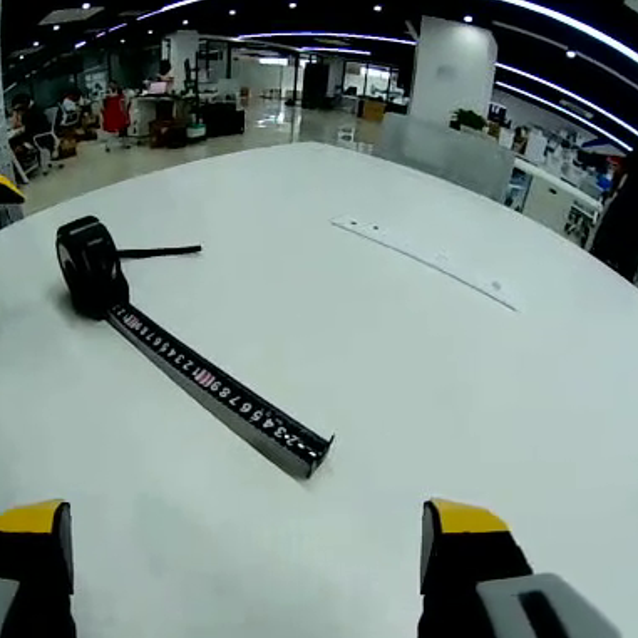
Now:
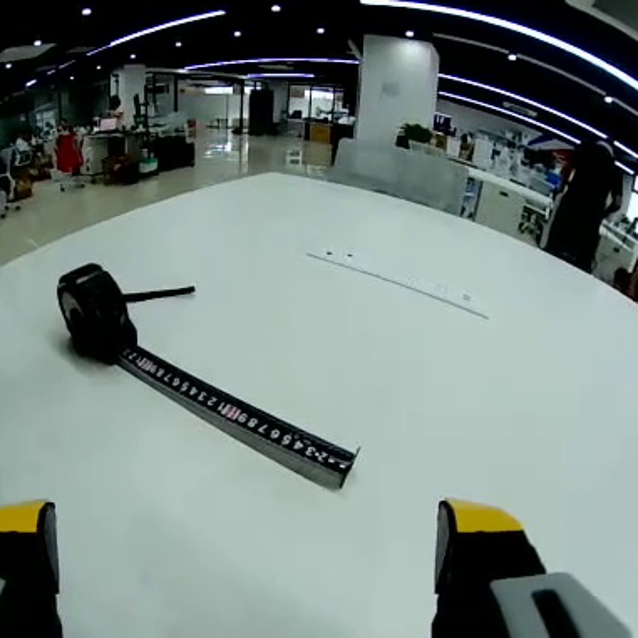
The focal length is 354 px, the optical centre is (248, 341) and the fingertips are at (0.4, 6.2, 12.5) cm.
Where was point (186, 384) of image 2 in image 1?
[166, 344]
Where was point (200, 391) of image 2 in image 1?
[178, 353]
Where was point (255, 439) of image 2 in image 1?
[224, 411]
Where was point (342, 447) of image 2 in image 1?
[315, 433]
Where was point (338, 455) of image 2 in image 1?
[310, 441]
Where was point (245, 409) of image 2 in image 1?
[220, 377]
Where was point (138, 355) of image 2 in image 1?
[126, 312]
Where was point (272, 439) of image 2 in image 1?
[241, 413]
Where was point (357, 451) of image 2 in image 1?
[331, 439]
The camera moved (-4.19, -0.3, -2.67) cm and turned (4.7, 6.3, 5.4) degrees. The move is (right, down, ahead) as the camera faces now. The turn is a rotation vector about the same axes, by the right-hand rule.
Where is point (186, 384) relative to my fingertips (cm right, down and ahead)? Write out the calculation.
Match in image 1: (166, 344)
Lens distortion: small
With the camera's turn undone = (166, 344) rotated by (-4.7, -6.3, -5.4) degrees = (125, 384)
Parallax in x = 125 - 186 = -61 px
Pixels from centre = 125 - 248 = -123 px
Depth = (focal length * move right - pixels from centre * move ahead) / parallax = (354 * (-4.19) - (-123) * (-2.67)) / (-61) = (-1483.26 - 328.41) / (-61) = -1811.67 / (-61) = 29.7 cm
Right of the camera = (x - centre x) * depth / focal length = (186 - 248) * 29.7 / 354 = -5.2 cm
Down from the camera = (y - centre y) * depth / focal length = (384 - 341) * 29.7 / 354 = 3.6 cm
From the fingertips = (right, down, depth) - fingertips = (-5.2, 3.6, 29.7) - (0.4, 6.2, 12.5) = (-5.6, -2.6, 17.2) cm
Between the fingers? no
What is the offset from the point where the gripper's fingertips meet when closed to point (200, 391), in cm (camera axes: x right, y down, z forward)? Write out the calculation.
Match in image 1: (178, 353)
Lens distortion: small
With the camera's turn undone = (178, 353) rotated by (-4.7, -6.3, -5.4) degrees = (139, 392)
Parallax in x = 139 - 200 = -61 px
Pixels from centre = 139 - 248 = -109 px
Depth = (focal length * move right - pixels from centre * move ahead) / parallax = (354 * (-4.19) - (-109) * (-2.67)) / (-61) = (-1483.26 - 291.03) / (-61) = -1774.29 / (-61) = 29.1 cm
Right of the camera = (x - centre x) * depth / focal length = (200 - 248) * 29.1 / 354 = -3.9 cm
Down from the camera = (y - centre y) * depth / focal length = (391 - 341) * 29.1 / 354 = 4.1 cm
From the fingertips = (right, down, depth) - fingertips = (-3.9, 4.1, 29.1) - (0.4, 6.2, 12.5) = (-4.3, -2.1, 16.6) cm
Between the fingers? no
